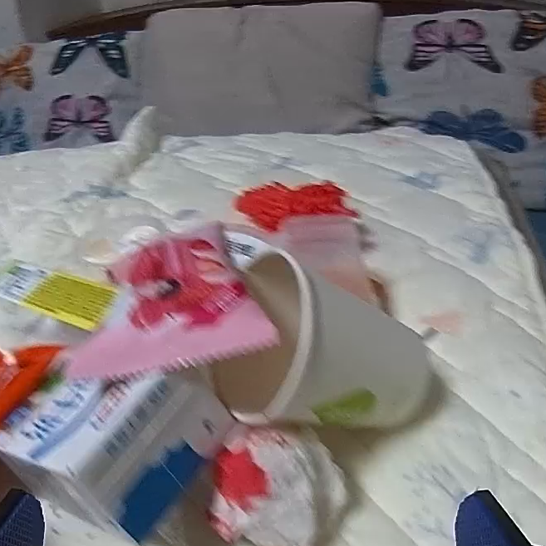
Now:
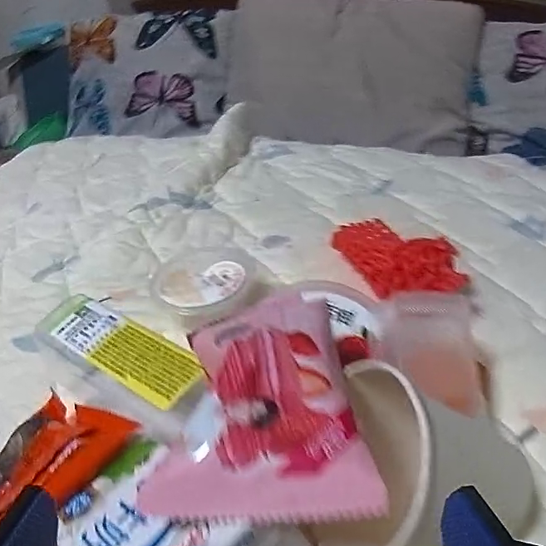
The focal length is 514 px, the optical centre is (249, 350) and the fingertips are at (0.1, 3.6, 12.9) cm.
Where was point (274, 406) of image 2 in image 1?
[177, 283]
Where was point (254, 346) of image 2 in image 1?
[159, 248]
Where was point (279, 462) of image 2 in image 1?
[183, 319]
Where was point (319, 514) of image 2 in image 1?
[220, 353]
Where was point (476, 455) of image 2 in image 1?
[364, 322]
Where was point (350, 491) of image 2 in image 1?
[244, 332]
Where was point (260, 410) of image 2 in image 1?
[165, 287]
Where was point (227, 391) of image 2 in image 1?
[136, 277]
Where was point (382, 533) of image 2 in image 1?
[282, 380]
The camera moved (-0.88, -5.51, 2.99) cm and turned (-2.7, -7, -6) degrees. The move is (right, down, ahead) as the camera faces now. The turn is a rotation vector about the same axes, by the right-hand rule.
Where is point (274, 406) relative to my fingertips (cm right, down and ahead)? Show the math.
In image 1: (177, 283)
Lens distortion: small
Corrected for the turn = (177, 283) rotated by (2.7, 7, 6) degrees = (248, 255)
Disparity in y = 255 - 406 = -151 px
Pixels from centre = 255 - 350 = -95 px
Depth = (focal length * move down - pixels from centre * move ahead) / disparity = (514 * (-5.51) - (-95) * 2.99) / (-151) = (-2832.14 - (-284.05)) / (-151) = -2548.09 / (-151) = 16.9 cm
Right of the camera = (x - centre x) * depth / focal length = (274 - 249) * 16.9 / 514 = 0.8 cm
Down from the camera = (y - centre y) * depth / focal length = (406 - 350) * 16.9 / 514 = 1.8 cm
From the fingertips = (right, down, depth) - fingertips = (0.8, 1.8, 16.9) - (0.1, 3.6, 12.9) = (0.7, -1.8, 4.0) cm
Between the fingers? no
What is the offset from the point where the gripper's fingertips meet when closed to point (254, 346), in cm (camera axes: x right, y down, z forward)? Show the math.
In image 1: (159, 248)
Lens distortion: small
Corrected for the turn = (159, 248) rotated by (2.7, 7, 6) degrees = (234, 218)
Disparity in y = 218 - 346 = -128 px
Pixels from centre = 218 - 350 = -132 px
Depth = (focal length * move down - pixels from centre * move ahead) / disparity = (514 * (-5.51) - (-132) * 2.99) / (-128) = (-2832.14 - (-394.68)) / (-128) = -2437.46 / (-128) = 19.0 cm
Right of the camera = (x - centre x) * depth / focal length = (254 - 249) * 19.0 / 514 = 0.2 cm
Down from the camera = (y - centre y) * depth / focal length = (346 - 350) * 19.0 / 514 = -0.1 cm
From the fingertips = (right, down, depth) - fingertips = (0.2, -0.1, 19.0) - (0.1, 3.6, 12.9) = (0.1, -3.7, 6.1) cm
Between the fingers? no
